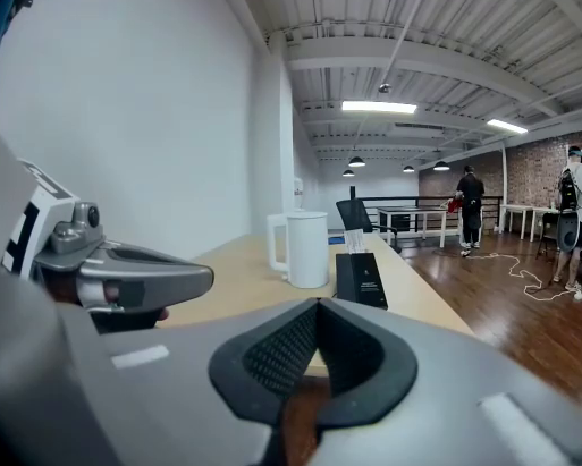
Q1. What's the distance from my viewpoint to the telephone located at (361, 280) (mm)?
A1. Around 408mm

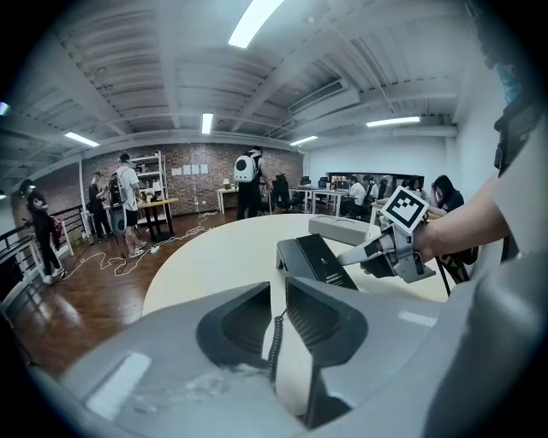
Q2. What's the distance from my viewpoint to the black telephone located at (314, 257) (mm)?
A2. Around 263mm

